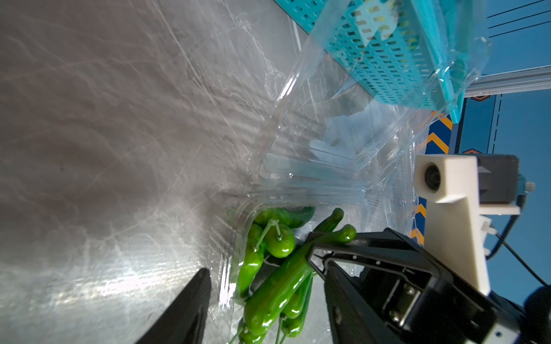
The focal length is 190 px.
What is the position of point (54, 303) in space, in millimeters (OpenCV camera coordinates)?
(-109, 64, 98)

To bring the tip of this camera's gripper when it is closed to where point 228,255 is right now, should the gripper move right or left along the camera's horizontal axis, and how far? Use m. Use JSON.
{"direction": "left", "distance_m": 0.035}

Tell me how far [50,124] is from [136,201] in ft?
0.168

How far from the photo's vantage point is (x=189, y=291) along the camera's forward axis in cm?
7.5

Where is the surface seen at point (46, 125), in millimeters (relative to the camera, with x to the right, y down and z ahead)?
(-104, -19, 90)

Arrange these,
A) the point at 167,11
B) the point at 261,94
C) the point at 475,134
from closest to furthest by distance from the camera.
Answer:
the point at 167,11, the point at 261,94, the point at 475,134

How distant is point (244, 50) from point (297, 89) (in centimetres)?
6.7

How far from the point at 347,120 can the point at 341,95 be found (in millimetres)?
36

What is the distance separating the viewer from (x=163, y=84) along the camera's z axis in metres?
0.119

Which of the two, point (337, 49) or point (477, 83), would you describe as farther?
point (477, 83)

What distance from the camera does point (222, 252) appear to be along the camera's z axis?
0.160 meters

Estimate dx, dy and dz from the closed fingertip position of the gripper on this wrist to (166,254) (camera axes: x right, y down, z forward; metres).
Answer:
(-0.070, 0.004, 0.036)

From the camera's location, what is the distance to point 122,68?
105mm

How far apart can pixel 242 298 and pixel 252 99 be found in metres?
0.155

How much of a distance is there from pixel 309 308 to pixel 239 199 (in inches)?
7.67

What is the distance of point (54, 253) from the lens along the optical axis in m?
0.096

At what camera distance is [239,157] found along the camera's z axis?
161 millimetres

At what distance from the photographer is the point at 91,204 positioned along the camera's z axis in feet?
0.338

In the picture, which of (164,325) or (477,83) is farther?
(477,83)

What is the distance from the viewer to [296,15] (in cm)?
17.3

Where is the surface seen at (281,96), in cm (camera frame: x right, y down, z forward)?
(1.1, -6.6, 18.4)

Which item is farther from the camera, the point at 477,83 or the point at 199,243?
the point at 477,83

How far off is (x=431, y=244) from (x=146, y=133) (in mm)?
227

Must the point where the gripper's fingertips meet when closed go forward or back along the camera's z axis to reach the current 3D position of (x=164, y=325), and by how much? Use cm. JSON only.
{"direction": "back", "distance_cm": 3.5}

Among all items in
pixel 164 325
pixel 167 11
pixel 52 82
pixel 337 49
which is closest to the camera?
pixel 164 325

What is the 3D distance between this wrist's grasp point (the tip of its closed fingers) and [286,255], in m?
0.064

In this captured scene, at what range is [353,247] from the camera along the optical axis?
0.500 feet
